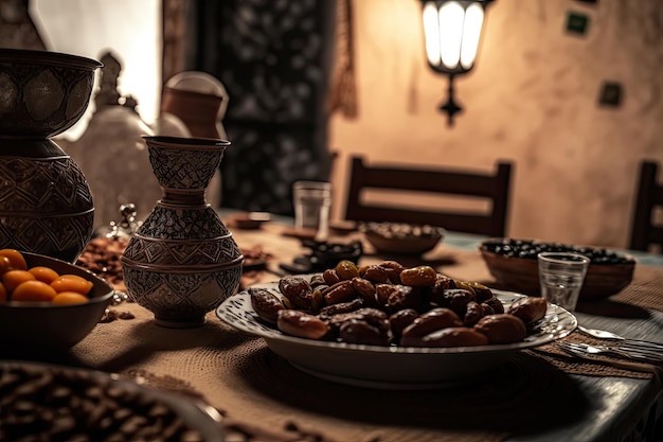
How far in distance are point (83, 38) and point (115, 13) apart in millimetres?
220

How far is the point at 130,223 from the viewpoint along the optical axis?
52.9 inches

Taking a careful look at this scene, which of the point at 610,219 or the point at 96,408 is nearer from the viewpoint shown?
the point at 96,408

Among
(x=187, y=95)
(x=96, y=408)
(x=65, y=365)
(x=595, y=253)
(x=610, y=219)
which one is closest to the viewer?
(x=96, y=408)

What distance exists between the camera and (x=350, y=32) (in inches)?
145

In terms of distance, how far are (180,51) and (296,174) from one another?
734mm

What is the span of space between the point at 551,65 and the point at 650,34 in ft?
1.32

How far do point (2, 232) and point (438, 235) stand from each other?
2.85 feet

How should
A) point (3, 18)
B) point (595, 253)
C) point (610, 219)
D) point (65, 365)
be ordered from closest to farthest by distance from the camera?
point (65, 365), point (595, 253), point (3, 18), point (610, 219)

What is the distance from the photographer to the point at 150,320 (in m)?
1.02

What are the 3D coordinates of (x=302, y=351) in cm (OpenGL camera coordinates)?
(-3, -13, -79)

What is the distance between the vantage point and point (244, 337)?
0.97 meters

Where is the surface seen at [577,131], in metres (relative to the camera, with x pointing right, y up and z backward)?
(1.03, 0.37, -3.45)

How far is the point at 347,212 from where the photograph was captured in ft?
7.59

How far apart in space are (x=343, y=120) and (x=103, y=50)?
114 centimetres

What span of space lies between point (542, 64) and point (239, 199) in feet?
4.85

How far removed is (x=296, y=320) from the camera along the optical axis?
2.65 ft

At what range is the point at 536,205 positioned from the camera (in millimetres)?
3582

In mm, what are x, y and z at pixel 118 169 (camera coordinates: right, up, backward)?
(-373, 91, -1439)

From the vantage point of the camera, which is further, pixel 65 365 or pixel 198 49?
pixel 198 49

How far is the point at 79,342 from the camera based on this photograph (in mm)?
904

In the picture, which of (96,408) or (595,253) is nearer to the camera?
(96,408)

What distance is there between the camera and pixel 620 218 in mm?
3445
